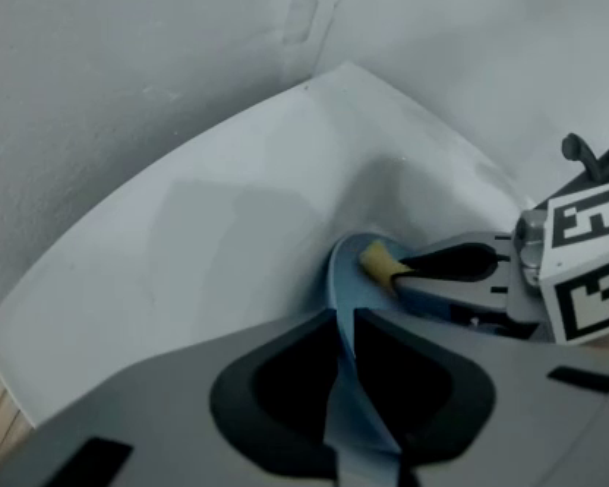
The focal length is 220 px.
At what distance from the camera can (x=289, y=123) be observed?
15.5 cm

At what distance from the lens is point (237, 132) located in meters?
0.134

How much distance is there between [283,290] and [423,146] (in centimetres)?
21.4

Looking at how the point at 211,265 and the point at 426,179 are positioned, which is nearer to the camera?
the point at 211,265

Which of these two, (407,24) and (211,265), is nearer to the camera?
(211,265)

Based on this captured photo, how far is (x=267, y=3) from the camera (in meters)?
0.127

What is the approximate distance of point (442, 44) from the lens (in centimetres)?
17.4

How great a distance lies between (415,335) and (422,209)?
0.195 meters

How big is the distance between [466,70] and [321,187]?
10.61 inches

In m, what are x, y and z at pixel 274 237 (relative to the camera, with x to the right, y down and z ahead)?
(-0.017, -0.003, 0.123)

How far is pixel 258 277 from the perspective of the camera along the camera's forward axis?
4.49 inches

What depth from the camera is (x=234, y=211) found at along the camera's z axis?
118 millimetres

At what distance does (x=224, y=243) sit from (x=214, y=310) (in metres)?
0.033

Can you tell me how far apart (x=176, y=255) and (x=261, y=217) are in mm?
48

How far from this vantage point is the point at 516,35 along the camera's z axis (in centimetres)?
11.6

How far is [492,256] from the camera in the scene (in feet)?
0.493

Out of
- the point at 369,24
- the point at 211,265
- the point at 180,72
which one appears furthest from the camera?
the point at 369,24

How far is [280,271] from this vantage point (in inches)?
4.73

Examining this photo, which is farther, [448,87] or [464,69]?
[448,87]

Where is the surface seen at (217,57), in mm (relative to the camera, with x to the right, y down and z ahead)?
(-79, -151, 142)

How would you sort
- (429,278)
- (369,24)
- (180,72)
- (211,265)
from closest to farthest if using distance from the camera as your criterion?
(211,265) → (180,72) → (429,278) → (369,24)

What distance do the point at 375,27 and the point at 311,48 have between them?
9.5cm

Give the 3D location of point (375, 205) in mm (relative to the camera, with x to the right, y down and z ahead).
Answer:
(82, -43, 243)
